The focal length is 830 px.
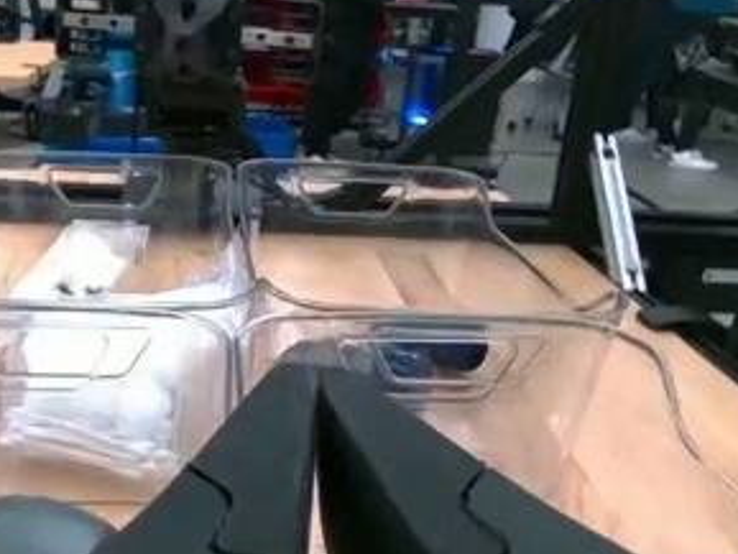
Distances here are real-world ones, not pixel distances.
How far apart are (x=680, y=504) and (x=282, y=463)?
40.8 centimetres

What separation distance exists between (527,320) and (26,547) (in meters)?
0.217

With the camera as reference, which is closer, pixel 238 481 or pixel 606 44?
pixel 238 481

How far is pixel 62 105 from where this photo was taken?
2280mm

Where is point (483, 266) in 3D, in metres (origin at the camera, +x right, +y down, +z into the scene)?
(0.096, -0.009, 0.744)

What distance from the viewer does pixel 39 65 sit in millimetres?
2019

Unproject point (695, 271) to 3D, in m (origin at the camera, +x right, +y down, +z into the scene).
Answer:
(0.310, -0.005, 0.855)

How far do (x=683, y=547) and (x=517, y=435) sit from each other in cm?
9.1

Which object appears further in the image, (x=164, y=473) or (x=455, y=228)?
(x=455, y=228)

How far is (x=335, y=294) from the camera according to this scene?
2.095 feet

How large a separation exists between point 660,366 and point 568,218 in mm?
260

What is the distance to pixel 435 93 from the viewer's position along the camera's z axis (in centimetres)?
448.3

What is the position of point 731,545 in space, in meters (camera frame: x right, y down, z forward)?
(0.165, 0.125, 0.415)

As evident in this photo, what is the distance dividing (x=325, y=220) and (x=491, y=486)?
2.316 ft

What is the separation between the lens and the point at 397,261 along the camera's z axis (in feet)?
2.403

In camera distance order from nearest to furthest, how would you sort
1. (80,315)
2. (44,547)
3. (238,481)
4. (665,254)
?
(238,481) → (44,547) → (80,315) → (665,254)

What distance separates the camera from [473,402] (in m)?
0.381

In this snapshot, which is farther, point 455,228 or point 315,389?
point 455,228

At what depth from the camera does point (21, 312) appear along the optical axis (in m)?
0.327

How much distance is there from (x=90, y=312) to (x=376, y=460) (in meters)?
0.279

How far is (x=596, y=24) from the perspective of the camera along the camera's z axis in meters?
0.756

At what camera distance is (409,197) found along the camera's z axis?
0.791 m

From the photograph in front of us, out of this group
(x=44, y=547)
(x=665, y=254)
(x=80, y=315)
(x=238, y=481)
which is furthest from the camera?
(x=665, y=254)
